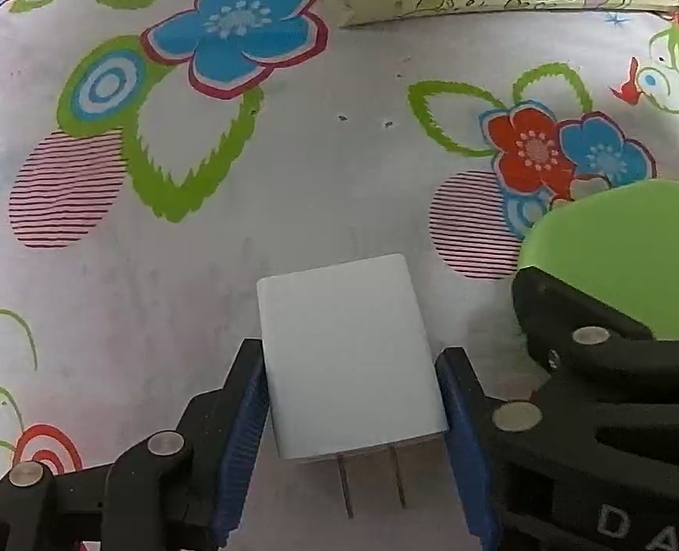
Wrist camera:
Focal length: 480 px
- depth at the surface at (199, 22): 19.4 centimetres
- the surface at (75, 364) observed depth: 13.6 centimetres
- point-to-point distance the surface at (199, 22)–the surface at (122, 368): 15.7 centimetres
